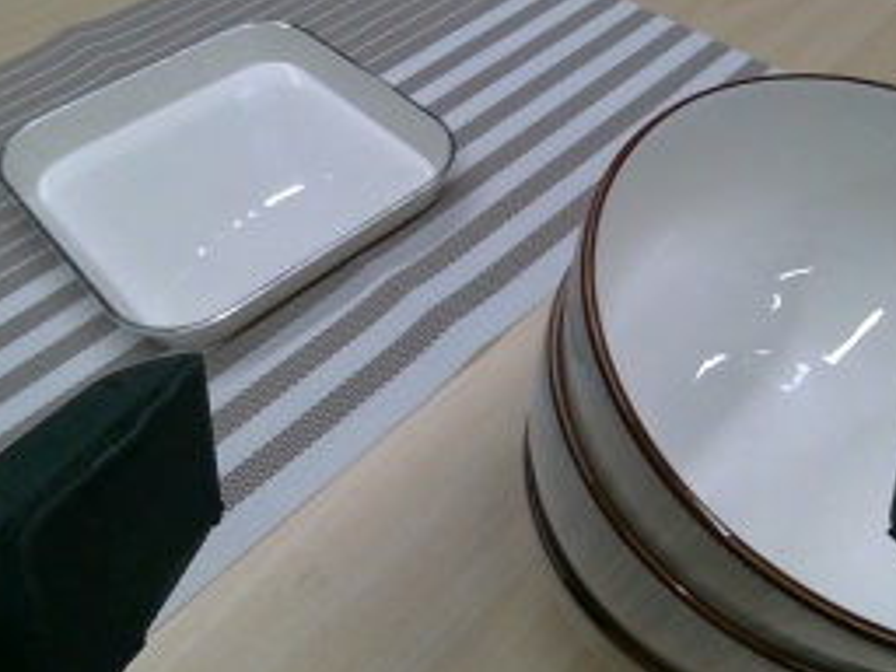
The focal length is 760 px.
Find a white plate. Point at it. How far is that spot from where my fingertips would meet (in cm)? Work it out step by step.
Where the fingertips would meet: at (551, 400), depth ≈ 11.4 cm
White plate: at (211, 180), depth ≈ 32.5 cm
Ahead = object depth - fingertip depth = 32.5 - 11.4 = 21.1 cm
Right of the fingertips ≈ -12.7 cm
Down from the fingertips ≈ -8.0 cm
Distance = √(ahead² + right² + down²) = √(21.1² + (-12.7)² + (-8.0)²) = 25.9 cm
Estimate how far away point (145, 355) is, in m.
0.273
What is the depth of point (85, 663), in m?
0.067
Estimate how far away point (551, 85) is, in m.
0.364
